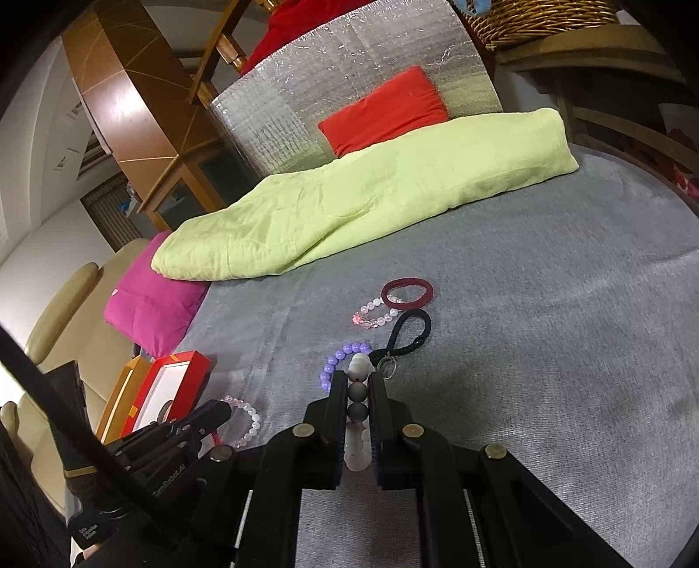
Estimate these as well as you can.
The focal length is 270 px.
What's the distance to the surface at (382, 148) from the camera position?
Around 43.6 cm

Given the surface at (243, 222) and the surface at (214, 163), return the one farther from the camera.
The surface at (214, 163)

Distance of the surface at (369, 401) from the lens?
Around 9.7 cm

